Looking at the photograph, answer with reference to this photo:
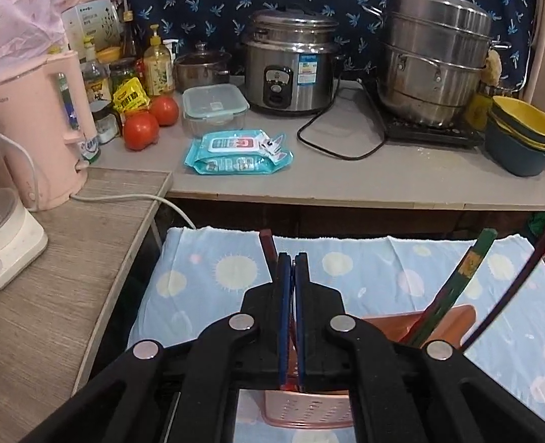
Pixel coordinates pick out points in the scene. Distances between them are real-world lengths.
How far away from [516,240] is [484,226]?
0.25 m

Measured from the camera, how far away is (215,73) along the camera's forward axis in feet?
2.70

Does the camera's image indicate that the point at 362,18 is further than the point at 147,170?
Yes

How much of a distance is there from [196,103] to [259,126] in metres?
0.17

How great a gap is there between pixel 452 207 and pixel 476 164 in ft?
0.69

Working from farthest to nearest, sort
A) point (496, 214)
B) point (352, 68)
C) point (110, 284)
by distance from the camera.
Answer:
point (352, 68) → point (496, 214) → point (110, 284)

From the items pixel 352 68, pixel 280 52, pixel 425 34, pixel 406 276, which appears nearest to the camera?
pixel 406 276

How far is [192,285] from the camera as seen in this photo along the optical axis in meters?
0.41

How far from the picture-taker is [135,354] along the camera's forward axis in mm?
75

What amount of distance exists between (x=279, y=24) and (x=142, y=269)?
588mm

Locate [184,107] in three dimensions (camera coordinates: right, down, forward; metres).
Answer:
(-0.204, -0.255, 0.657)

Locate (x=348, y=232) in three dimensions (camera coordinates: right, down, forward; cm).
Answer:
(15.1, 2.4, 60.8)

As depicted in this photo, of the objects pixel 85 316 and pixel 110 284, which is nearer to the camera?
pixel 85 316

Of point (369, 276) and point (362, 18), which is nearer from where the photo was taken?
point (369, 276)

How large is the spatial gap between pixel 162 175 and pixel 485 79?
34.56 inches

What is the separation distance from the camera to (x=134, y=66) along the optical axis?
0.71 m

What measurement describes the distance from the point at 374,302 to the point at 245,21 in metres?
0.90

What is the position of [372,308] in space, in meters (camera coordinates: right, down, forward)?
(0.132, 0.120, 0.393)

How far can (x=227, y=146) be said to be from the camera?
576 millimetres

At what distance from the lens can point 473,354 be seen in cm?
32.8

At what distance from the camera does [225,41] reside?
2.969ft

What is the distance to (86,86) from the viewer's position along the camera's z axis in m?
0.64

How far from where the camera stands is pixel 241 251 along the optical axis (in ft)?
1.52
